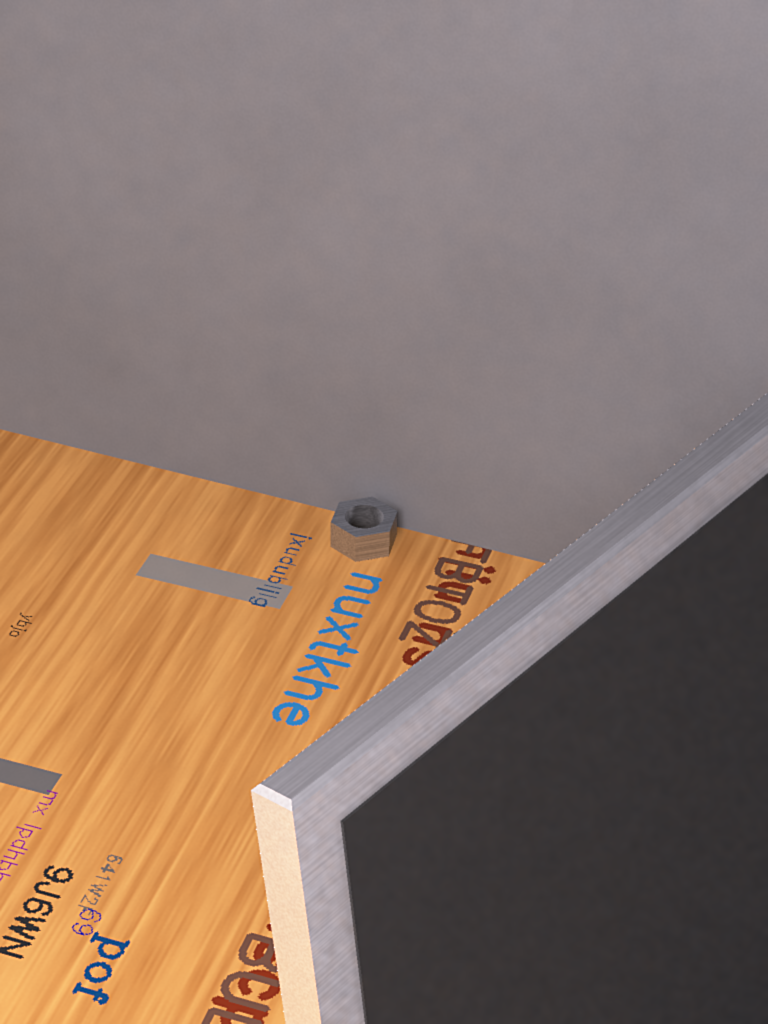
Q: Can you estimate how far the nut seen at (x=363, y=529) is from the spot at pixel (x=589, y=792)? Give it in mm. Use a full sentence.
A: Going straight from the spot at pixel (x=589, y=792) to the nut seen at (x=363, y=529) covers 312 mm.
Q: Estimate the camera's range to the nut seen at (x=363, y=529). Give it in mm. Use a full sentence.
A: The depth of the nut seen at (x=363, y=529) is 662 mm.
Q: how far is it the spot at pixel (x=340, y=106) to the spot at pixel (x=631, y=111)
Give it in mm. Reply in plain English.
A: Straight-line distance, the spot at pixel (x=340, y=106) to the spot at pixel (x=631, y=111): 86 mm.
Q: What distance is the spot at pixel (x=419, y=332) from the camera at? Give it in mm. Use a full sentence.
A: Along the camera's viewing axis, the spot at pixel (x=419, y=332) is 633 mm out.
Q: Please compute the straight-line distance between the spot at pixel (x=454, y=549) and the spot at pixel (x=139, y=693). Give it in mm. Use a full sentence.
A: distance from the spot at pixel (x=454, y=549) to the spot at pixel (x=139, y=693) is roughly 118 mm
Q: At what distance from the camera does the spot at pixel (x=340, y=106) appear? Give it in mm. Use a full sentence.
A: The spot at pixel (x=340, y=106) appears at a camera distance of 598 mm.
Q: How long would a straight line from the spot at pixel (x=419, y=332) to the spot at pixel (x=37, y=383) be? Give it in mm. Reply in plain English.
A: Straight-line distance, the spot at pixel (x=419, y=332) to the spot at pixel (x=37, y=383): 144 mm.
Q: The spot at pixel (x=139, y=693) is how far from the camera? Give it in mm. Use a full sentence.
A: The camera sees the spot at pixel (x=139, y=693) at a depth of 613 mm.
